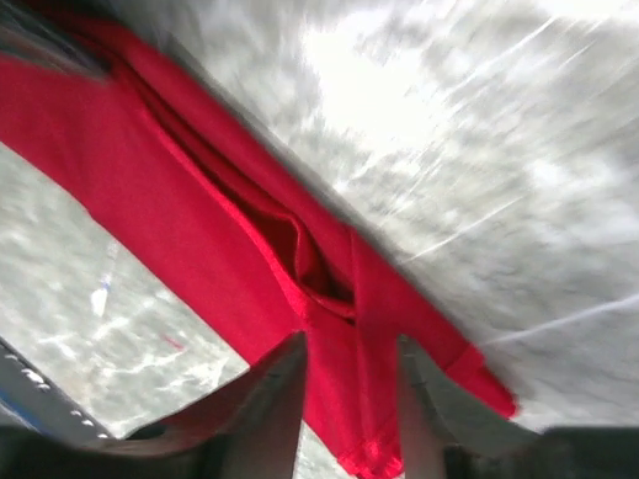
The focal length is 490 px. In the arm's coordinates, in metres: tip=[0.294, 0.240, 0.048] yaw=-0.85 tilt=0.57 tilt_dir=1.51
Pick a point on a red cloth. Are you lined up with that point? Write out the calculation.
Red cloth: pixel (169, 173)
Spot straight below the gripper: (372, 319)
Offset right in the image ≈ -0.088 m
Offset up in the image ≈ 0.040 m
Image right, in the arm's axes = (cos(yaw), sin(yaw)) = (cos(-0.85), sin(-0.85)) = (0.660, -0.751)
Image up, in the arm's axes = (-sin(yaw), cos(yaw)) = (0.751, 0.660)
Move = offset right × image right + offset up × image up = -0.088 × (0.660, -0.751) + 0.040 × (0.751, 0.660) = (-0.028, 0.092) m
Goal = tip + move = (0.294, 0.240) + (-0.028, 0.092) = (0.266, 0.332) m
Distance to move = √((-0.028)² + 0.092²) = 0.096 m
Lined up (within 0.02 m)? 0.096 ≥ 0.02, so no
